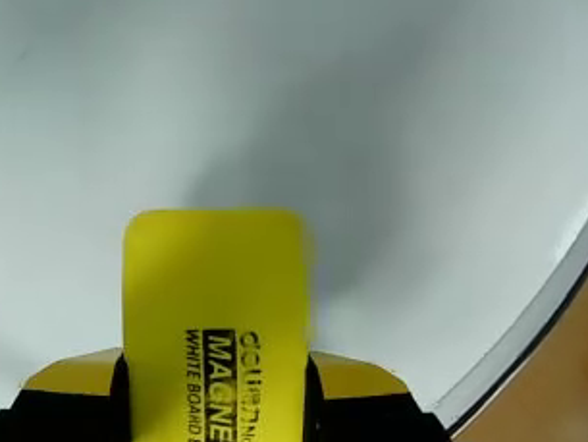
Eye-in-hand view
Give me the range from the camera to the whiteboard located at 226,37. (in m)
0.168 m from the camera.
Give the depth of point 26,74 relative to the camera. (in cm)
15.6 cm, roughly.
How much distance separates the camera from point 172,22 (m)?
Depth: 0.165 m.
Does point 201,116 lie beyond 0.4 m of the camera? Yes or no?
No.
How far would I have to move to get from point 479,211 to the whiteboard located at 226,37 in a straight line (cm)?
Best guess: 14.1 cm.
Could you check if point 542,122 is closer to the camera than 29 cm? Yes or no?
Yes.
